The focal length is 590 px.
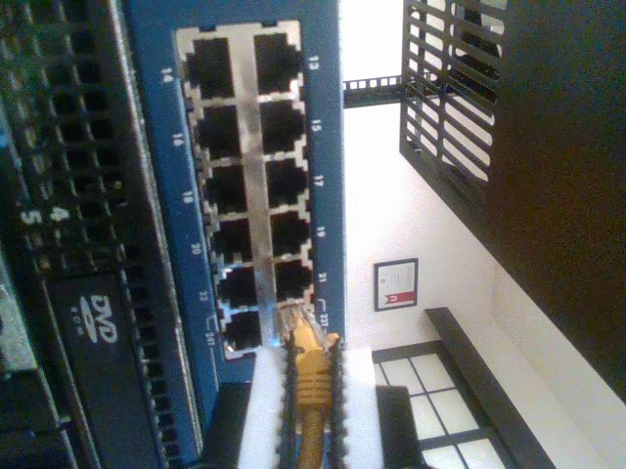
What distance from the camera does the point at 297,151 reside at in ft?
0.470

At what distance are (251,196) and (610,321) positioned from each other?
227 mm

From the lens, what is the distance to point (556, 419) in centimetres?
288.6

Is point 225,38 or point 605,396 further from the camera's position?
point 605,396

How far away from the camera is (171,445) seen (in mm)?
165

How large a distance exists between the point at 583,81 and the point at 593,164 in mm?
42

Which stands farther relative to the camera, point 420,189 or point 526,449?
point 420,189

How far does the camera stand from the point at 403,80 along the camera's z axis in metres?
0.582

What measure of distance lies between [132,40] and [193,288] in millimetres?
62

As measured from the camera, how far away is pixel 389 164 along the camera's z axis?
2972mm

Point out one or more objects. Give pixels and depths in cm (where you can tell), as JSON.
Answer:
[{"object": "DVD drive", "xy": [99, 323], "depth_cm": 14.0}, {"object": "blue switch", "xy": [328, 147], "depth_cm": 14.4}, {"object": "yellow-orange cable", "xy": [311, 392]}]

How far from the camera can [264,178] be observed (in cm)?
14.4

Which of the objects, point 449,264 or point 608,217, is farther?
point 449,264

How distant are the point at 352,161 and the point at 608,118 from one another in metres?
2.658

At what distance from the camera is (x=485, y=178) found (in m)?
0.434

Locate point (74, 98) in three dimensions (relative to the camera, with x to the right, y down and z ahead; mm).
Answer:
(-47, -26, 115)

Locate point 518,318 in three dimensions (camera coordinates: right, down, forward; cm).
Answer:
(112.6, 48.6, 339.3)

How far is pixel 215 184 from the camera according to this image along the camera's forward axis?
14.3 cm
